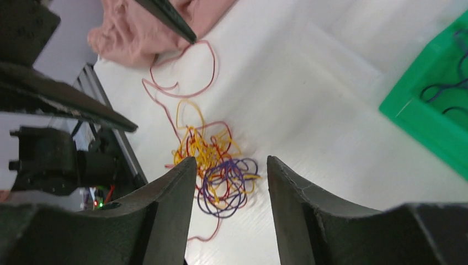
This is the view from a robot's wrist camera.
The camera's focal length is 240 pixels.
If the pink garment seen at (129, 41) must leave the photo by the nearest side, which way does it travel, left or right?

Left

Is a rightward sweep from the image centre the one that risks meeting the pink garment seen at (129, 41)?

No

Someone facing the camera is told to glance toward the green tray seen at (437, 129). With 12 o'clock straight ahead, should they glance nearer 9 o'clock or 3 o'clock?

9 o'clock

